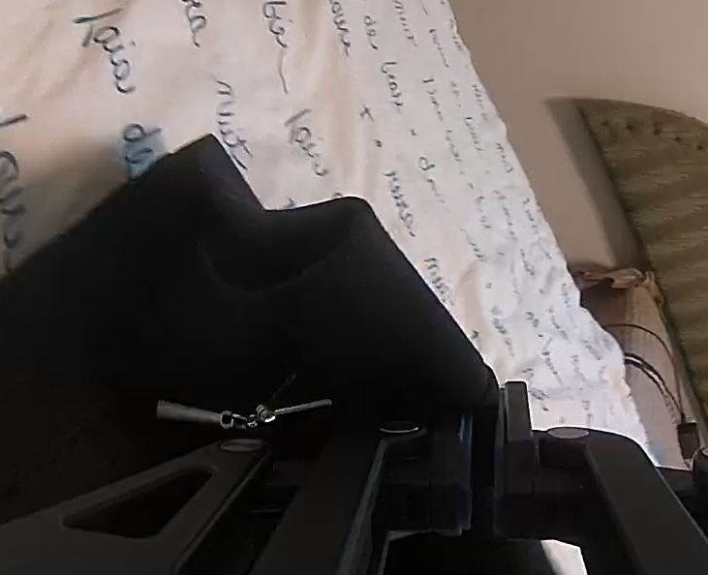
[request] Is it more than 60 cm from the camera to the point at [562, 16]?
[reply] Yes.
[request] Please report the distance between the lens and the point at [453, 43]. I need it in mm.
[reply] 612 mm.
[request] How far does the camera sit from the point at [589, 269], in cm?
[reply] 150.9 cm.
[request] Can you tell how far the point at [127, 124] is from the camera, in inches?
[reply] 9.8 in.
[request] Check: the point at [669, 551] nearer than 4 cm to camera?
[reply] No.
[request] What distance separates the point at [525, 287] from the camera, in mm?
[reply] 599 mm.
